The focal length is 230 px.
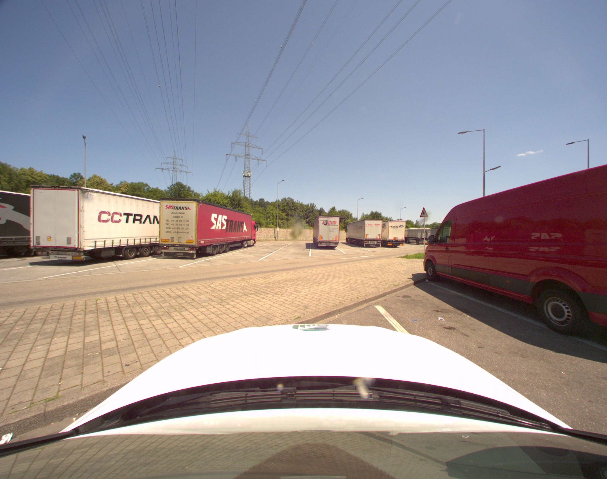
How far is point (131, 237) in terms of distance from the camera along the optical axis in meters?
14.5

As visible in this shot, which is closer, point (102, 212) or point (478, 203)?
point (478, 203)

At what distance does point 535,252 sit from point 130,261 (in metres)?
17.8

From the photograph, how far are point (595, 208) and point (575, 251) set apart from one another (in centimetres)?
63

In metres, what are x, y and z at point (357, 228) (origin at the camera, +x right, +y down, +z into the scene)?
(8.04, -1.55, 36.58)

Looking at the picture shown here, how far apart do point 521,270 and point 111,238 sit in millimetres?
17861

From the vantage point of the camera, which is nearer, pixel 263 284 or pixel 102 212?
pixel 263 284

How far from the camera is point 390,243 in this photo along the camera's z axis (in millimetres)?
33271

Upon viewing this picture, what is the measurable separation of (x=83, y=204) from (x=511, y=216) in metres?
17.0

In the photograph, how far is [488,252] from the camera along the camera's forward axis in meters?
5.14

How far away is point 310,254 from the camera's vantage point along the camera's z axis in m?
20.6

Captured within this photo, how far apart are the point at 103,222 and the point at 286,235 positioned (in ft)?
127

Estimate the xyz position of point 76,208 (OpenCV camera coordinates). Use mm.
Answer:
(-11302, -1422, 11120)

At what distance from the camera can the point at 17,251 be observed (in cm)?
1435

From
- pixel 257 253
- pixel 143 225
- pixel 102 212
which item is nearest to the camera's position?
pixel 102 212

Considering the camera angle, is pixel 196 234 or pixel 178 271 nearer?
pixel 178 271

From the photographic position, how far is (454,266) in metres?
6.46

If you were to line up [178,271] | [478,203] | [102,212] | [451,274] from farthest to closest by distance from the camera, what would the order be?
[102,212]
[178,271]
[451,274]
[478,203]

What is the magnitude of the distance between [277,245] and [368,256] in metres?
17.2

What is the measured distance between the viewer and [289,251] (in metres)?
23.6

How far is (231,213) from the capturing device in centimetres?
2126

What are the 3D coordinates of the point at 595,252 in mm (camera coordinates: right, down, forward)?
(3917, 190, 3096)

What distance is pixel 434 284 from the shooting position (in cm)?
736
